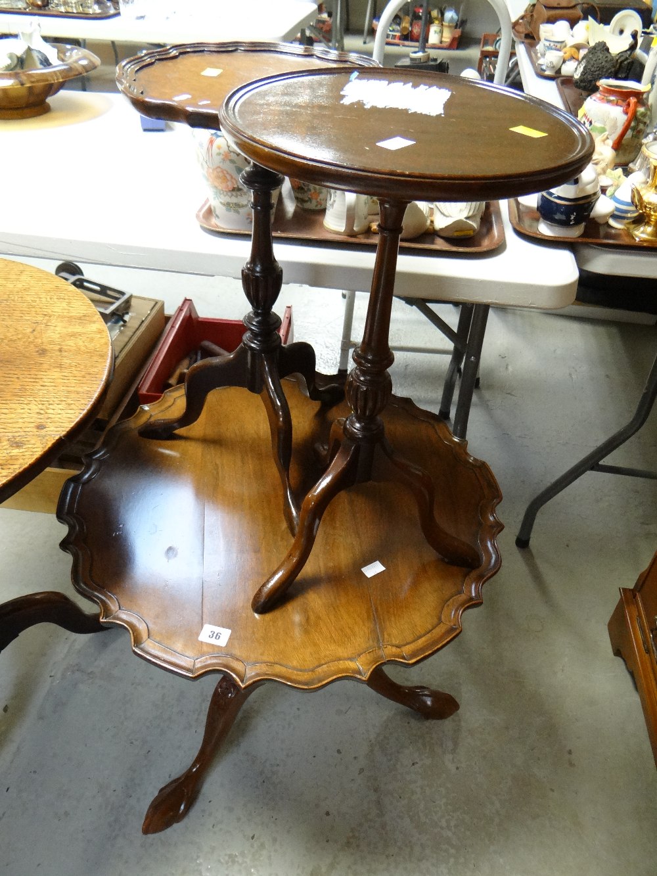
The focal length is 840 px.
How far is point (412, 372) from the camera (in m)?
2.273
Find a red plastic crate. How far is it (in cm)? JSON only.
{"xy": [189, 342], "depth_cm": 192.1}
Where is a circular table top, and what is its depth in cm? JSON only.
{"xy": [234, 538], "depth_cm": 119.1}
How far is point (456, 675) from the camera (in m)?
1.557
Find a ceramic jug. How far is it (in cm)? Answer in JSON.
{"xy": [225, 181], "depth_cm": 120.0}
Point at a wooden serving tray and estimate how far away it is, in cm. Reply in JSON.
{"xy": [320, 234], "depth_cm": 124.8}
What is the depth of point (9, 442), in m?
0.948
